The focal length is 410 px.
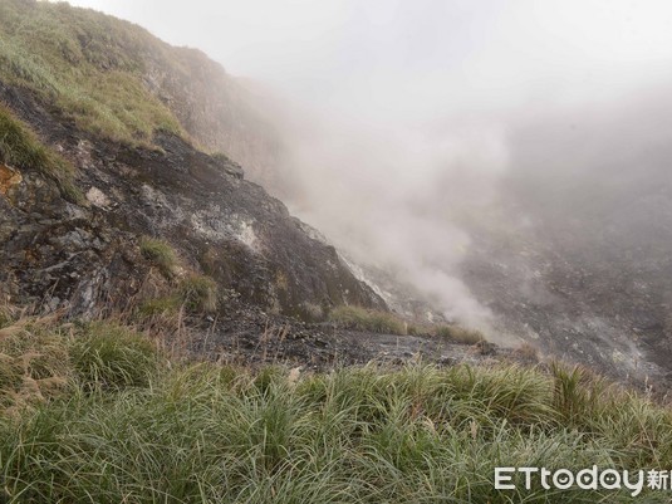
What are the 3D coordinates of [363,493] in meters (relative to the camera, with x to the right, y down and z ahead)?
(0.14, 1.25, 2.11)

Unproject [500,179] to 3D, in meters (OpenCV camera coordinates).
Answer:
(16.91, -7.48, 41.53)

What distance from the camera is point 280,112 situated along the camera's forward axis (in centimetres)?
3322

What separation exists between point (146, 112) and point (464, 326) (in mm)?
15605

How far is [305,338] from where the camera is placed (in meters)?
8.36

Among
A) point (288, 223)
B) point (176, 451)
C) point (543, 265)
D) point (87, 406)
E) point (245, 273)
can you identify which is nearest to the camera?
point (176, 451)

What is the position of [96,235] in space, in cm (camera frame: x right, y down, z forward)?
(-413, -28, 716)

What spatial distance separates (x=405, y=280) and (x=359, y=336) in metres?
12.0

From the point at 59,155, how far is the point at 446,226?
1076 inches

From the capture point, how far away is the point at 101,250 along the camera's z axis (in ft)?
23.1

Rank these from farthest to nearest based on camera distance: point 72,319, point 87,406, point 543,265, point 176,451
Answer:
1. point 543,265
2. point 72,319
3. point 87,406
4. point 176,451

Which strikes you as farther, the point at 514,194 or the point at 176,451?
the point at 514,194

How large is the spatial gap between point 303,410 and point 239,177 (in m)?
13.0

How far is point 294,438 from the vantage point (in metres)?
2.38

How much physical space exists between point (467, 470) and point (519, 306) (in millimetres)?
21982

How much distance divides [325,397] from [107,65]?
55.6 feet

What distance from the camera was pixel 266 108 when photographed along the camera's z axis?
1265 inches

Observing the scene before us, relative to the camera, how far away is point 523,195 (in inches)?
1515

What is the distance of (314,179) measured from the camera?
1212 inches

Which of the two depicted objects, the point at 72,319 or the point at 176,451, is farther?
the point at 72,319

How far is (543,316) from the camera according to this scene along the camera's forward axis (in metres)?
20.9

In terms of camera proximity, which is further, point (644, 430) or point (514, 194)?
point (514, 194)

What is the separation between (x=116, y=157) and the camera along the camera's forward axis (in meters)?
10.4
